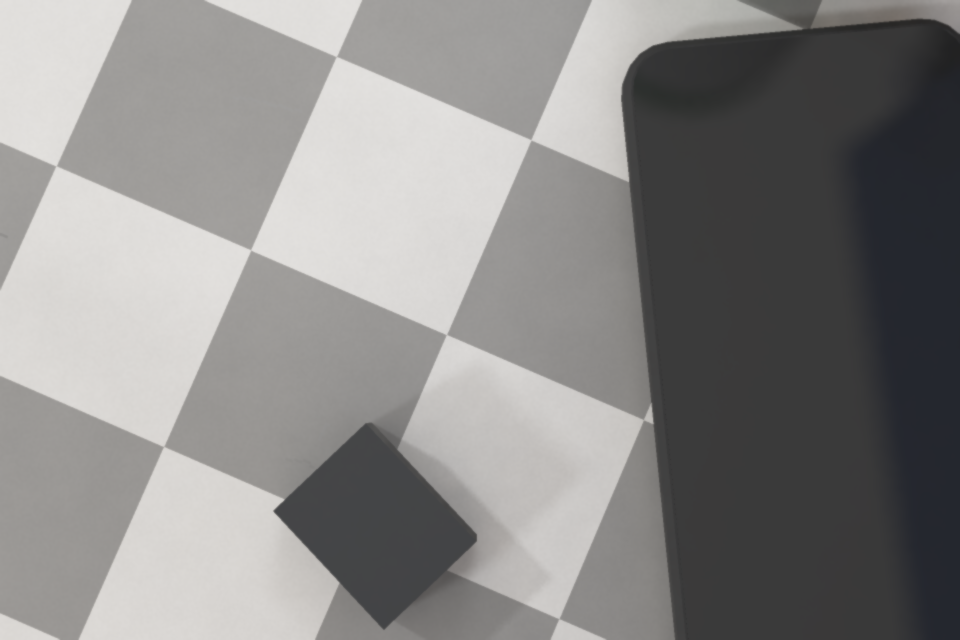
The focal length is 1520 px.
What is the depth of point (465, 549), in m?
0.305
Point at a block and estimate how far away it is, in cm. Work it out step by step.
Position in the image: (376, 524)
Edges: (321, 466), (431, 583)
Apparent size = √((431 − 321)² + (583 − 466)²) = 161 px
Real size ≈ 3.2 cm
Depth = focal length × real size / apparent size = 1520 × 3.2 / 161 = 30.2 cm
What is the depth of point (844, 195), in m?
0.319
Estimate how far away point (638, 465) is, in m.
0.324
